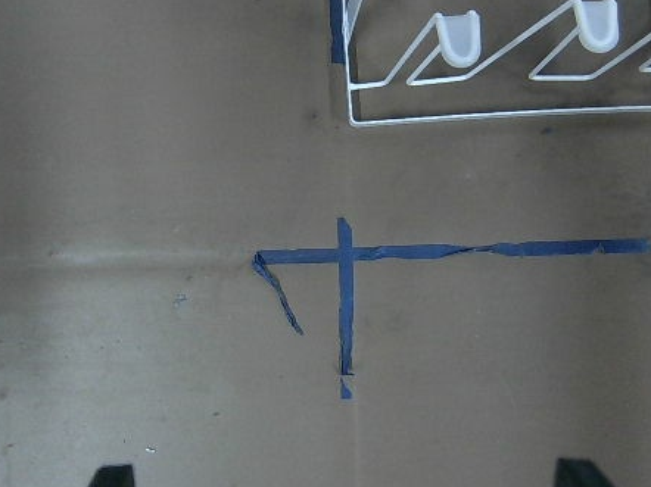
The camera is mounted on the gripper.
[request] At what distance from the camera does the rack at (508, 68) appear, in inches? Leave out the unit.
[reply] 19.1
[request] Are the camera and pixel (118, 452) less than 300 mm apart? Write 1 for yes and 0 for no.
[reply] 0
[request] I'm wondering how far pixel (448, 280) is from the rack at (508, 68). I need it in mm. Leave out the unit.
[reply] 155
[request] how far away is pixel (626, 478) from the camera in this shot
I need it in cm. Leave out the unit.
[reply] 49.6
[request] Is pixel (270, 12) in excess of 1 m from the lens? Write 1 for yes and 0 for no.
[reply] 0
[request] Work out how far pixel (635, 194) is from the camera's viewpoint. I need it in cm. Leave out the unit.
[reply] 49.3
